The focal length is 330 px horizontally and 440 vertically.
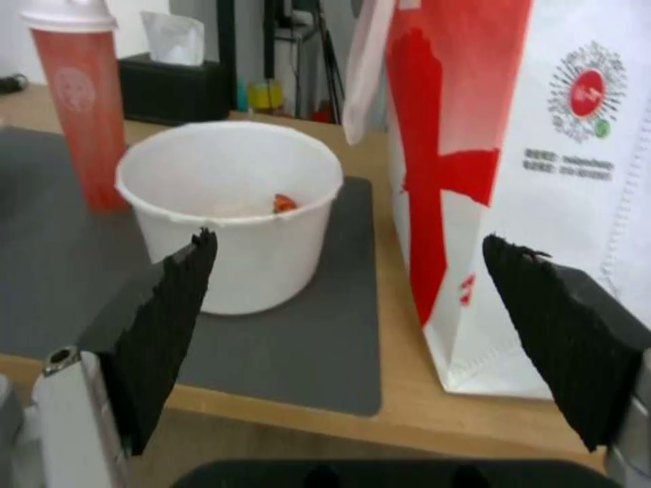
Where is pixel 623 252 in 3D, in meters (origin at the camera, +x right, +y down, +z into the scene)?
(0.206, 0.005, 0.226)

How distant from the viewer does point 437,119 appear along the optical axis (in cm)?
25.7

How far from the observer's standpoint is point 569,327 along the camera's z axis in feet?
0.285

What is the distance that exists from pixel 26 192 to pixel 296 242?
0.456 metres

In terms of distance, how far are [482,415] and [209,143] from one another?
39.7 centimetres

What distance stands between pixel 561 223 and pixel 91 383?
265 mm

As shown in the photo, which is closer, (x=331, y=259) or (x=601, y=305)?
(x=601, y=305)

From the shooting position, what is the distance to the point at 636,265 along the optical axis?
0.747ft

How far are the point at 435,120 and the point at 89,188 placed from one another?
435 mm

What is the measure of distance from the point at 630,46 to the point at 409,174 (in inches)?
6.27

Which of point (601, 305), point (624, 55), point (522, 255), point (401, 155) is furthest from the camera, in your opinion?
point (401, 155)

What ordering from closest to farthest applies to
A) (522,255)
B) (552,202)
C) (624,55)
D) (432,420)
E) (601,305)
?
(601,305), (522,255), (624,55), (552,202), (432,420)

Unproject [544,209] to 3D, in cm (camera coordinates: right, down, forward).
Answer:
(15.0, -1.7, 22.4)

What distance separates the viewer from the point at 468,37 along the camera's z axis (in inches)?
8.58

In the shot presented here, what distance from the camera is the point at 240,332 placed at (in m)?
0.323

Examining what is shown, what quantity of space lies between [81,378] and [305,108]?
7.634 feet

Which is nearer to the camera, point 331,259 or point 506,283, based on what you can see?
point 506,283

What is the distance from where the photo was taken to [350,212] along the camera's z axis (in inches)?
20.16

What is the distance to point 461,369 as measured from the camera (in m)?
0.279

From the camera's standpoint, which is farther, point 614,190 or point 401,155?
point 401,155

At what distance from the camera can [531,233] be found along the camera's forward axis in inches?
9.11

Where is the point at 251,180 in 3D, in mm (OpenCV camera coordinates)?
(-106, -68, 473)

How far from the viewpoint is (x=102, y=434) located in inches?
2.45
